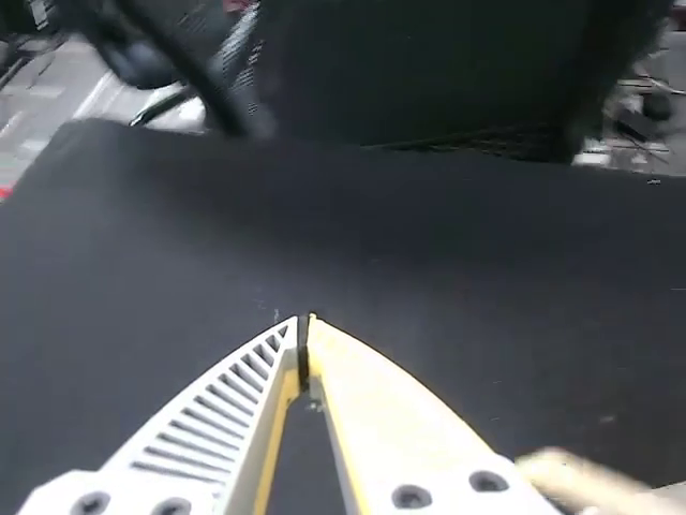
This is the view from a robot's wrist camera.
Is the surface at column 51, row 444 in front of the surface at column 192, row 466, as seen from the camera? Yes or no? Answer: No.
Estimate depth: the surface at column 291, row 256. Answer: The camera is 0.35 meters from the surface at column 291, row 256.
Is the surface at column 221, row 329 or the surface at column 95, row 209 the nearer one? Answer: The surface at column 221, row 329, by the look of it.
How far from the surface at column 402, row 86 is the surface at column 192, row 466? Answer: Roughly 0.37 meters.
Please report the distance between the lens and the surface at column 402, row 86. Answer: About 0.40 meters.
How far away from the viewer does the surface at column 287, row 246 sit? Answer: Around 0.36 meters.
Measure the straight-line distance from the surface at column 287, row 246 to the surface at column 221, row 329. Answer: Estimated: 0.08 meters.
